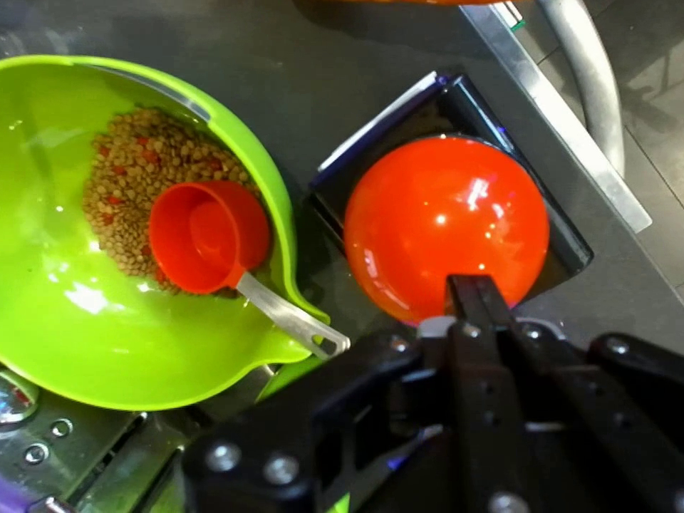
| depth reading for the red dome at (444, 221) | 191 mm |
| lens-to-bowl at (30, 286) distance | 328 mm |
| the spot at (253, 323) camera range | 332 mm |
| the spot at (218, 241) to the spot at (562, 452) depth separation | 251 mm |
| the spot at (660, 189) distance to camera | 1108 mm |
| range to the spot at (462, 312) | 140 mm |
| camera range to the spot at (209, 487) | 81 mm |
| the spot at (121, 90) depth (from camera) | 289 mm |
